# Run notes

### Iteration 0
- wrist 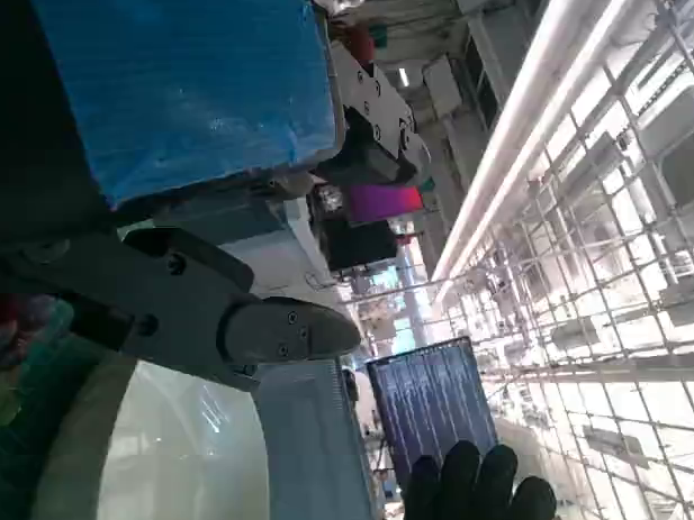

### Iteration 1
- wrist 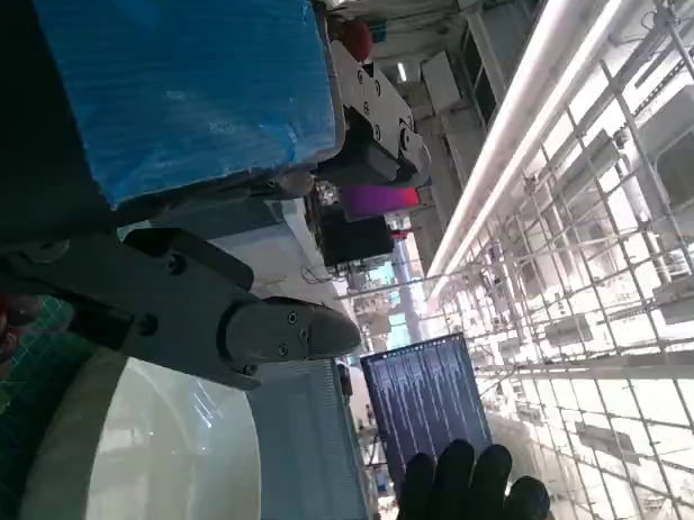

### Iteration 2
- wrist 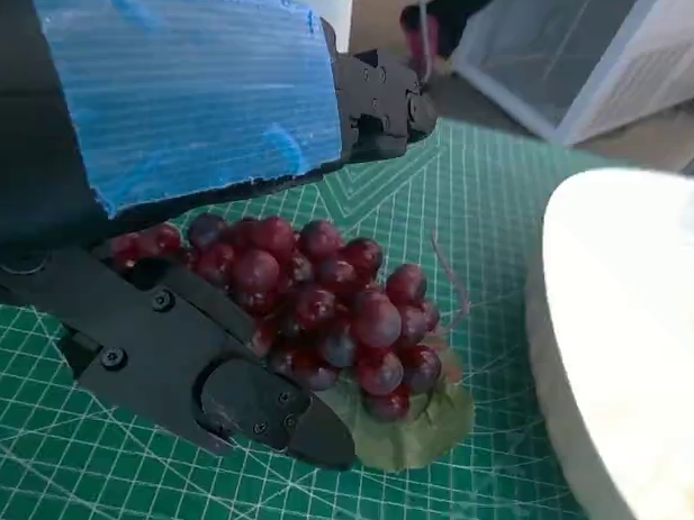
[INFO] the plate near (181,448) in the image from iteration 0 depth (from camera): 1.2 feet
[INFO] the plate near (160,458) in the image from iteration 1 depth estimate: 1.1 feet
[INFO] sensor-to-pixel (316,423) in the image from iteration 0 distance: 4.1 feet
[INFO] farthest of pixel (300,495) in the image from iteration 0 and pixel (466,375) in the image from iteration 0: pixel (466,375) in the image from iteration 0
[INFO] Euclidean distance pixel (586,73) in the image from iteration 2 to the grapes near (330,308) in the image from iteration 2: 6.2 feet
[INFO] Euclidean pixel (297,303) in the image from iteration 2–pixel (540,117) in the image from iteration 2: 6.5 feet
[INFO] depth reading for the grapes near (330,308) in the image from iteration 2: 0.6 feet
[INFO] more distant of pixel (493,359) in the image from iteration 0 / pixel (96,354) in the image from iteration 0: pixel (493,359) in the image from iteration 0
